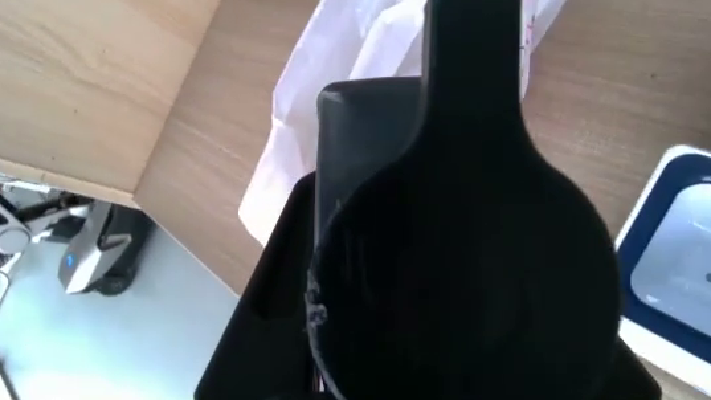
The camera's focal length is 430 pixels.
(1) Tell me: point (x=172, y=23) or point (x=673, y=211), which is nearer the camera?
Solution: From the camera's viewpoint, the closer of point (x=172, y=23) and point (x=673, y=211) is point (x=673, y=211).
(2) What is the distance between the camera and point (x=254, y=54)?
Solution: Point (x=254, y=54) lies at roughly 54.1 centimeters from the camera.
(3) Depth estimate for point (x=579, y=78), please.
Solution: Point (x=579, y=78) has a depth from the camera of 32.7 centimeters.
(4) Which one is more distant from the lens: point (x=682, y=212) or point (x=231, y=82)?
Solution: Between point (x=682, y=212) and point (x=231, y=82), the greater distance from the camera belongs to point (x=231, y=82).
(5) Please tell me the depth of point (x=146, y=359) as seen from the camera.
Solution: In camera coordinates, point (x=146, y=359) has a depth of 162.7 centimeters.
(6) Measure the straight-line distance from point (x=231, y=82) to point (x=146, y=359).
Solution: Going straight from point (x=231, y=82) to point (x=146, y=359) covers 146.1 centimeters.
